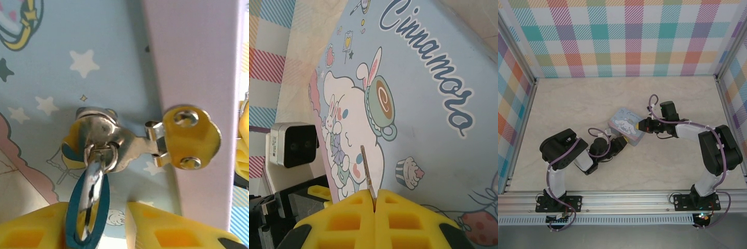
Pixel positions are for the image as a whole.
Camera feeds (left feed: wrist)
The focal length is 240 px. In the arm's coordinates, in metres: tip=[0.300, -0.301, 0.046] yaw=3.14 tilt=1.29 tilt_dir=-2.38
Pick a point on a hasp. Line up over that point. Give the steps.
Hasp: pixel (131, 142)
Where the gripper would land: (98, 214)
Error right in the picture: about -0.033 m, ignoring height (the point only appears right of the landing spot because of the viewpoint)
Error up in the picture: about 0.021 m
Picture right, in the arm's axes = (cos(yaw), sin(yaw)) = (cos(3.14), sin(3.14)) = (-1.000, 0.002)
Picture up, in the arm's axes = (-sin(yaw), cos(yaw)) = (-0.002, -1.000)
Move = error right * picture right + error up * picture up = -0.033 * (-1.000, 0.002) + 0.021 * (-0.002, -1.000) = (0.033, -0.021) m
Goal = tip + move = (0.300, -0.301) + (0.033, -0.021) = (0.333, -0.322) m
Distance to move = sqrt(0.033^2 + (-0.021)^2) = 0.039 m
Lined up to begin with (within 0.02 m)? 0.039 >= 0.02, so no
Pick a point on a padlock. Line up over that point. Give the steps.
Padlock: pixel (86, 214)
Where the gripper would land: (98, 214)
Error right in the picture: about -0.028 m
Error up in the picture: about 0.002 m
Picture right, in the arm's axes = (cos(yaw), sin(yaw)) = (cos(3.14), sin(3.14)) = (-1.000, 0.002)
Picture up, in the arm's axes = (-sin(yaw), cos(yaw)) = (-0.002, -1.000)
Move = error right * picture right + error up * picture up = -0.028 * (-1.000, 0.002) + 0.002 * (-0.002, -1.000) = (0.028, -0.002) m
Goal = tip + move = (0.300, -0.301) + (0.028, -0.002) = (0.328, -0.303) m
Distance to move = sqrt(0.028^2 + (-0.002)^2) = 0.028 m
Lined up to begin with (within 0.02 m)? 0.028 >= 0.02, so no
